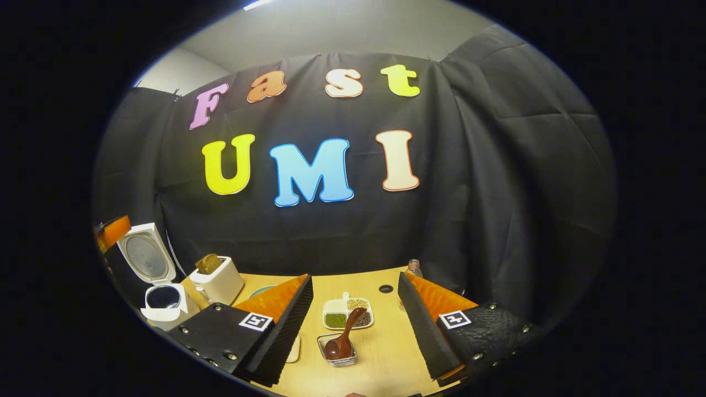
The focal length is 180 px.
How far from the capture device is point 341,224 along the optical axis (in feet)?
2.559

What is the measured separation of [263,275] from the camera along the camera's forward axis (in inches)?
27.99

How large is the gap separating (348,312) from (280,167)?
710 millimetres

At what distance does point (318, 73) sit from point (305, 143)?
0.515 metres

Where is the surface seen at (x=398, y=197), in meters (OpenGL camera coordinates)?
(0.198, 0.020, -0.793)

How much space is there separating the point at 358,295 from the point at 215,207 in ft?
2.648

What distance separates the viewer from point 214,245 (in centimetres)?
69.8

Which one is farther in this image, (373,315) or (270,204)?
(270,204)

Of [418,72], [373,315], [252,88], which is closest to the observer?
[373,315]

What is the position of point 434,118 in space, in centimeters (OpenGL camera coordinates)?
(42.3, 50.0, -78.5)

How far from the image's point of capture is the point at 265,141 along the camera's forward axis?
2.364 ft

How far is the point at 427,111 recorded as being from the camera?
789 millimetres

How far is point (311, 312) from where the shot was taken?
0.485 meters

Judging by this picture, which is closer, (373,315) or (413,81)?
(373,315)

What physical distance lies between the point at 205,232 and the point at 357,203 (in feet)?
2.749

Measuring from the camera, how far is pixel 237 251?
728mm

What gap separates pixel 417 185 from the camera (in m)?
0.797

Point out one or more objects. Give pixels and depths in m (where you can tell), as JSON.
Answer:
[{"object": "white rice cooker", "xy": [161, 300]}, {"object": "small bottle", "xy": [414, 267], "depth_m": 0.423}, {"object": "brown wooden spoon", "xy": [345, 337]}, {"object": "white toaster", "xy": [218, 282], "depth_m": 0.443}]
